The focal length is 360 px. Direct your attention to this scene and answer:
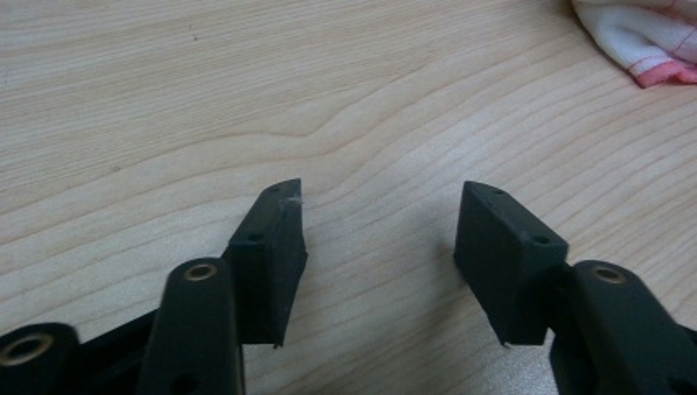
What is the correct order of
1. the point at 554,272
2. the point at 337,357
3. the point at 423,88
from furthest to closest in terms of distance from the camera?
the point at 423,88, the point at 337,357, the point at 554,272

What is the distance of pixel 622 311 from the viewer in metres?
0.05

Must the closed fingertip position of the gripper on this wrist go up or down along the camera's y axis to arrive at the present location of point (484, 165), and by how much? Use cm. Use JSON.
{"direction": "up", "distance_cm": 1.9}

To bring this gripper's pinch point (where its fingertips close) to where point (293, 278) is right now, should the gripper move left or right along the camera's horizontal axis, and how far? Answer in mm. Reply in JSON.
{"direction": "left", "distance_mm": 23}

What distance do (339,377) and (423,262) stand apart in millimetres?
40

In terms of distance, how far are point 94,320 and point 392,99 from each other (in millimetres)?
121

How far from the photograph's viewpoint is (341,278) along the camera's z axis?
10.5cm

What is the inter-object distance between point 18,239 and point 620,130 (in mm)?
209

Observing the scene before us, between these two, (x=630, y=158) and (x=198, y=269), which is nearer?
(x=198, y=269)

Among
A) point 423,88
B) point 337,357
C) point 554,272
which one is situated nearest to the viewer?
point 554,272

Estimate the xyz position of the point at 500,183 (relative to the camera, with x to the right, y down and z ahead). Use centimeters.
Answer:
(5.2, -0.5, 12.1)

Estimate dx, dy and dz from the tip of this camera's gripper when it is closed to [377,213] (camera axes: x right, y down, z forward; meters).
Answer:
(0.000, -0.003, 0.002)

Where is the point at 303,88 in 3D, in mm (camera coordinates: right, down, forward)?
(-18, -44, 142)

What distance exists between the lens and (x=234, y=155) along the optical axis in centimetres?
12.6

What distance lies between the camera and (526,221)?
0.231 ft

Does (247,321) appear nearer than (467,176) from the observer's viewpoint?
Yes

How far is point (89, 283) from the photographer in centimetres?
10.4

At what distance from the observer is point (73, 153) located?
0.13m

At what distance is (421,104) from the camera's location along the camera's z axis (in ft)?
0.45

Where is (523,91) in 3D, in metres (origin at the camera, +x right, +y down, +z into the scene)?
(0.070, -0.043, 0.142)

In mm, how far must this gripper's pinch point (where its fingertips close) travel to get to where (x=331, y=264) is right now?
20

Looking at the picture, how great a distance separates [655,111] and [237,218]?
16.1 cm

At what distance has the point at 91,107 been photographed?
5.38 inches

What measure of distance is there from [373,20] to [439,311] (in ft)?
0.43

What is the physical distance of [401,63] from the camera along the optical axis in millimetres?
149

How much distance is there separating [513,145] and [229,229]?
0.337 feet

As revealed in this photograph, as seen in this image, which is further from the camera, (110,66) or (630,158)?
(110,66)
